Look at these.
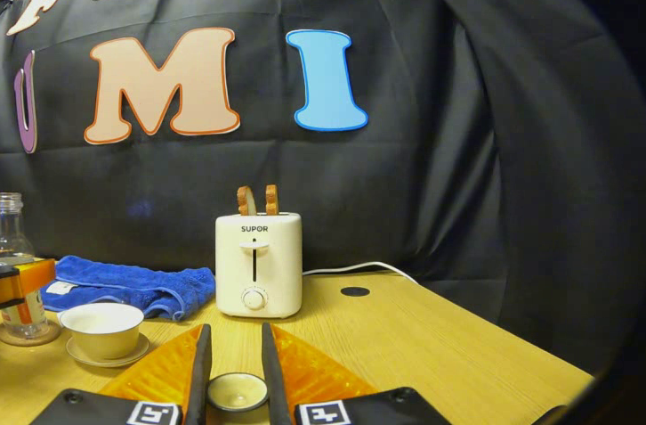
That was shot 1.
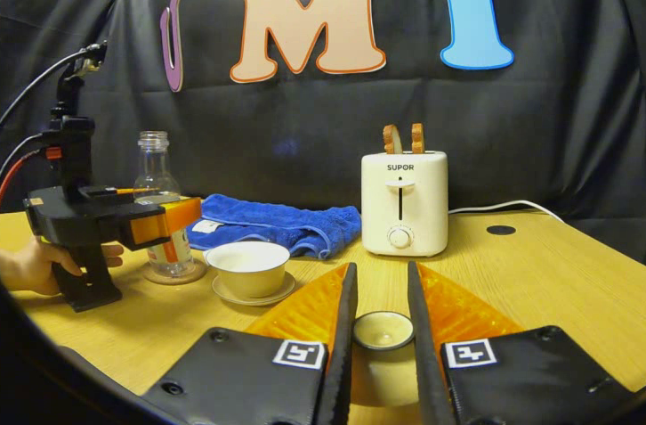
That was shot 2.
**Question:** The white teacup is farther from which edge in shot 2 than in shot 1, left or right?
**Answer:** left

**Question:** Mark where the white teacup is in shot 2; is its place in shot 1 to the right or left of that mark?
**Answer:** left

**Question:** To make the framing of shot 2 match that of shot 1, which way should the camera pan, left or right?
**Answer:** right

